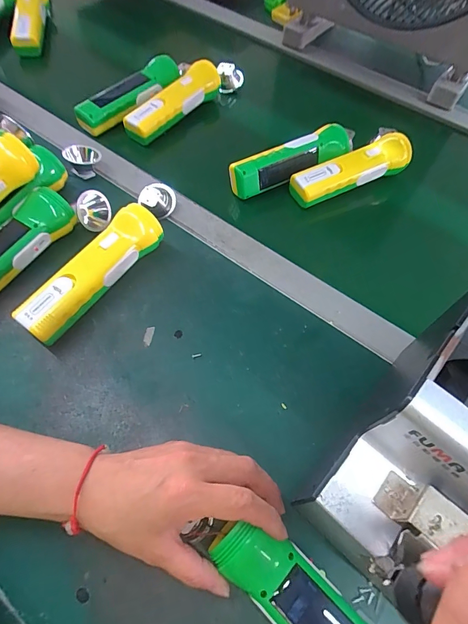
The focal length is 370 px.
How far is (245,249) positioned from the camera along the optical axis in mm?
425

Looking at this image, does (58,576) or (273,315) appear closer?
(58,576)

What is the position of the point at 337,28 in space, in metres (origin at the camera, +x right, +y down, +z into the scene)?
(0.204, -0.556, 0.719)

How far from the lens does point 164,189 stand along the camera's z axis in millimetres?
430

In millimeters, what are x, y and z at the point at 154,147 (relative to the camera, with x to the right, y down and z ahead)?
(-114, -235, 525)

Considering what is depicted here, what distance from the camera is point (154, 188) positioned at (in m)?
0.412

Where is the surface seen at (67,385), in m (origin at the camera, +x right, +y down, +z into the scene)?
(-0.152, 0.068, 0.335)

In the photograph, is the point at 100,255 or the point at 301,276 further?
the point at 301,276

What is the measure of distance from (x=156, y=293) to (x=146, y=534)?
0.227 metres

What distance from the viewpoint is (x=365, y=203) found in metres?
0.526

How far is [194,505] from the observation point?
0.226 metres

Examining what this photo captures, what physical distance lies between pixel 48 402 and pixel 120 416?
6.5 centimetres

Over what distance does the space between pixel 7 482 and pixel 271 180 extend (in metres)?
0.414

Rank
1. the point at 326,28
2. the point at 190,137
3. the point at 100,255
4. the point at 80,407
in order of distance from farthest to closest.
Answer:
the point at 326,28
the point at 190,137
the point at 100,255
the point at 80,407

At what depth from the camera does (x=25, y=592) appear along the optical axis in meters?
0.261

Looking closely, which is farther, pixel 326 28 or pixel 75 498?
pixel 326 28

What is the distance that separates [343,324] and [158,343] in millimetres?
192

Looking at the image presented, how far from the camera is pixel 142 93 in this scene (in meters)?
0.524

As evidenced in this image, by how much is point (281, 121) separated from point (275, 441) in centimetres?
58.3

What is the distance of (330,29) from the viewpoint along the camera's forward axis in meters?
0.709

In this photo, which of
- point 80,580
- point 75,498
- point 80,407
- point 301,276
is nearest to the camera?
point 75,498

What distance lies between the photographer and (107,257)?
35.7 centimetres

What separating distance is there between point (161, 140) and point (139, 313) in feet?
0.968
